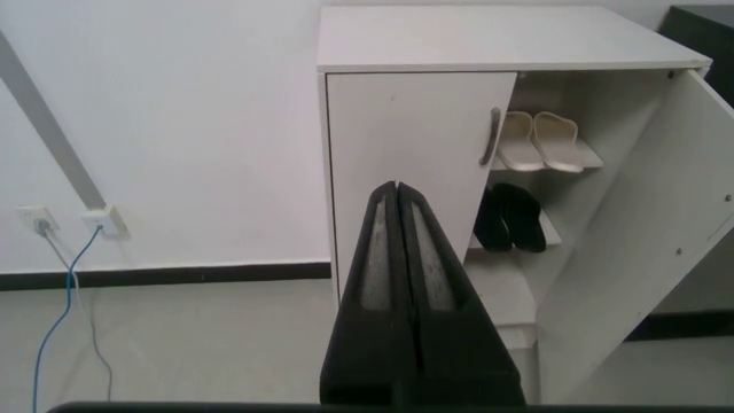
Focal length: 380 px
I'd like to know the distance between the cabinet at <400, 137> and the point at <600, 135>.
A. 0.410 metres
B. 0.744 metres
A.
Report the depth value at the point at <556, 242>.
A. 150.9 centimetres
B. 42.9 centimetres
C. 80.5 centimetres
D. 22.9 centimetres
C.
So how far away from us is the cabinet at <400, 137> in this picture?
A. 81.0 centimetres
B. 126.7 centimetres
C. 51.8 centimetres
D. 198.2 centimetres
C.
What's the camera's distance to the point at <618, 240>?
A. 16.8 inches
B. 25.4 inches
B.
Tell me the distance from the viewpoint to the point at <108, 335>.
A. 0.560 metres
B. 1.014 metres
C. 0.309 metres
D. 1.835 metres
B.
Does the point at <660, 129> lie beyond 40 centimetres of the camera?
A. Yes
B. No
A.
